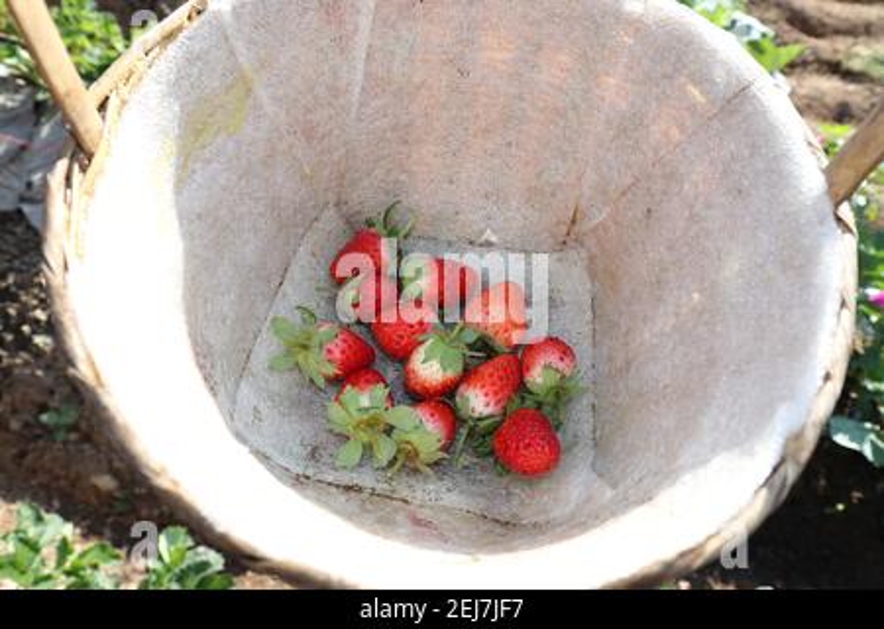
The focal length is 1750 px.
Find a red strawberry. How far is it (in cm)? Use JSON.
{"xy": [319, 348], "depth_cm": 87.4}
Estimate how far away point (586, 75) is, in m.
0.89
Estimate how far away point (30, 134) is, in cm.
105.0
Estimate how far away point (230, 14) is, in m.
0.82
